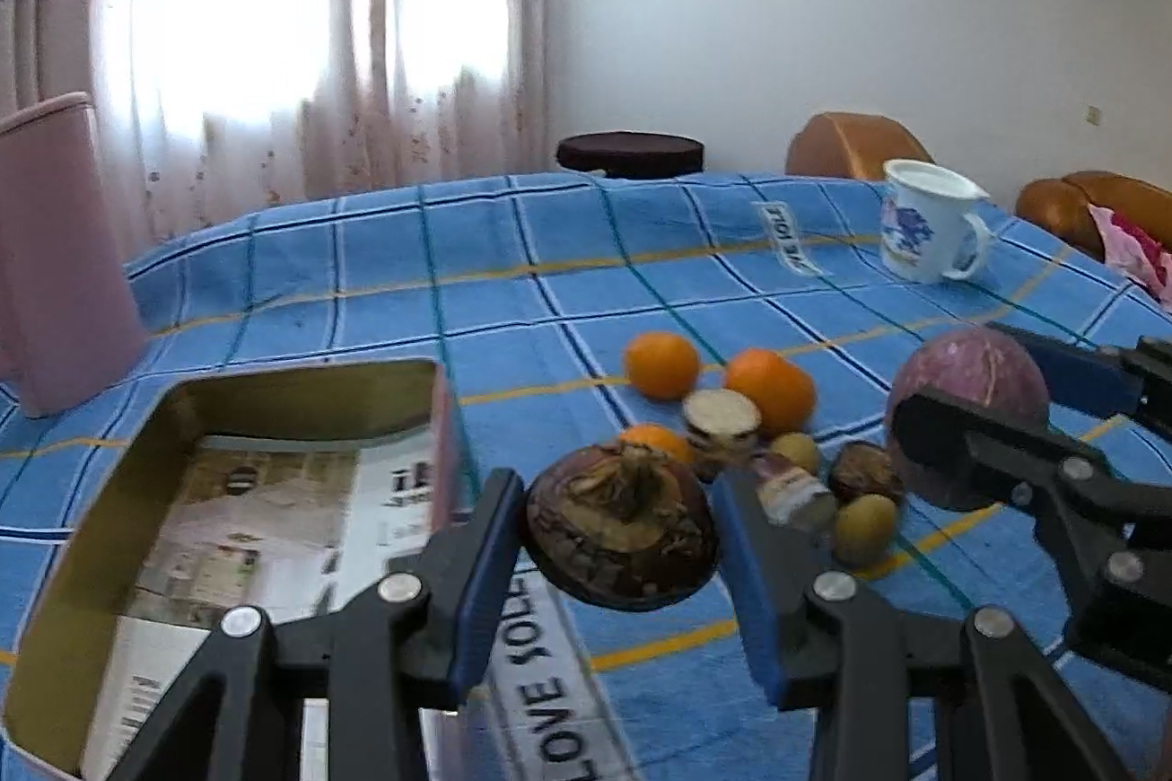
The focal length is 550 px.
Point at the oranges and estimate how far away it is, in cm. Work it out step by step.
Location: (769, 389)
Edge pixels: (742, 351), (803, 426)
Size in pixels = √((803 - 742)² + (426 - 351)²) = 97 px
True size ≈ 4.7 cm
Depth = focal length × true size / size in pixels = 550 × 4.7 / 97 = 26.6 cm
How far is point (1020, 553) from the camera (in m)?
0.179
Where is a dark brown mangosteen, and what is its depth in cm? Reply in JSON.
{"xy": [623, 532], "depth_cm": 10.0}
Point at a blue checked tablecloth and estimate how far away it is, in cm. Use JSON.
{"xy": [491, 306], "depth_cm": 37.8}
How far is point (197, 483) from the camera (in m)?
0.203
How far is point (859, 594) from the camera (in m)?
0.073
